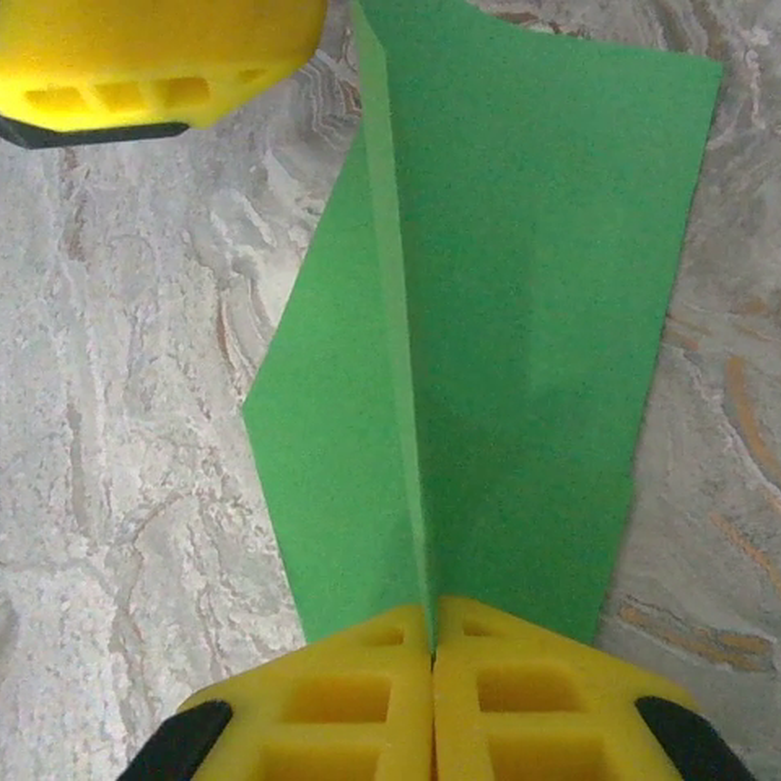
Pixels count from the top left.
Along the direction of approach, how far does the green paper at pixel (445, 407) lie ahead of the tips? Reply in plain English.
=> Along the gripper's pointing direction, the green paper at pixel (445, 407) lies ahead of the fingertips by 5.1 cm.
